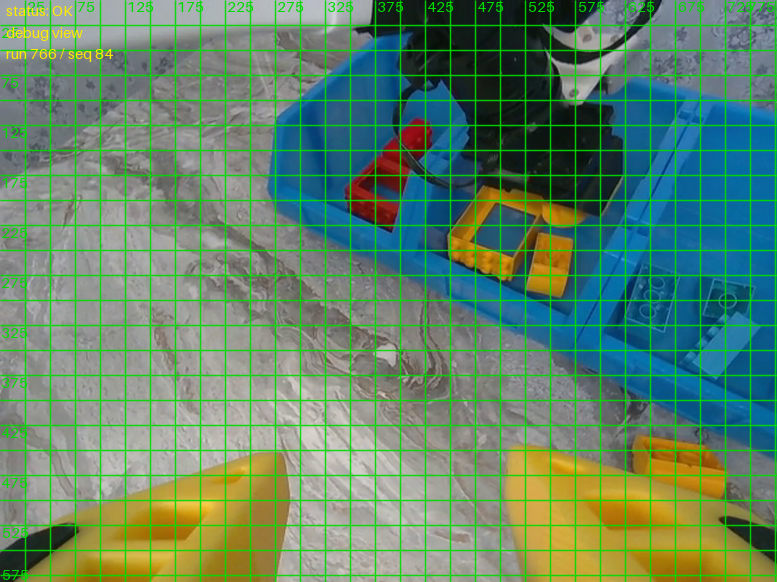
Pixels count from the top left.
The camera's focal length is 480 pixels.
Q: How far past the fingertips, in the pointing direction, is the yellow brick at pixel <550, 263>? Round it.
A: Along the gripper's pointing direction, the yellow brick at pixel <550, 263> lies ahead of the fingertips by 31 cm.
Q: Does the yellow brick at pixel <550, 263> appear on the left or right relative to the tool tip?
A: From the hand's current position, the yellow brick at pixel <550, 263> is to the right.
